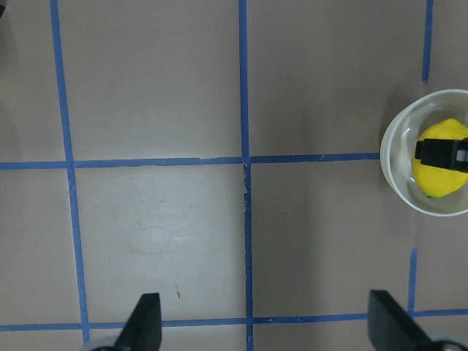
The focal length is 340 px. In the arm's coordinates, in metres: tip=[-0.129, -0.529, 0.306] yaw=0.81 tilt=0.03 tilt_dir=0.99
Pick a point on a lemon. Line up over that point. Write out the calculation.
Lemon: at (437, 182)
Where the gripper would land: (239, 194)
Gap right in the image: about 0.243 m
Gap up in the image: about 0.017 m
Image right, in the arm's axes = (cos(yaw), sin(yaw)) = (cos(0.81), sin(0.81)) = (0.689, 0.724)
Image up, in the arm's axes = (-sin(yaw), cos(yaw)) = (-0.724, 0.689)
Move = gap right * image right + gap up * image up = 0.243 * (0.689, 0.724) + 0.017 * (-0.724, 0.689) = (0.155, 0.188) m
Target = tip + move = (-0.129, -0.529) + (0.155, 0.188) = (0.026, -0.341) m
Length of the move = sqrt(0.155^2 + 0.188^2) = 0.244 m
Lined up to begin with (within 0.02 m)? 0.244 >= 0.02, so no
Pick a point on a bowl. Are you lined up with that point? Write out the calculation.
Bowl: at (433, 109)
Where the gripper would land: (239, 194)
Gap right in the image: about 0.263 m
Gap up in the image: about 0.111 m
Image right, in the arm's axes = (cos(yaw), sin(yaw)) = (cos(0.81), sin(0.81)) = (0.689, 0.724)
Image up, in the arm's axes = (-sin(yaw), cos(yaw)) = (-0.724, 0.689)
Move = gap right * image right + gap up * image up = 0.263 * (0.689, 0.724) + 0.111 * (-0.724, 0.689) = (0.101, 0.267) m
Target = tip + move = (-0.129, -0.529) + (0.101, 0.267) = (-0.028, -0.262) m
Length of the move = sqrt(0.101^2 + 0.267^2) = 0.285 m
Lined up (within 0.02 m)? 0.285 >= 0.02, so no
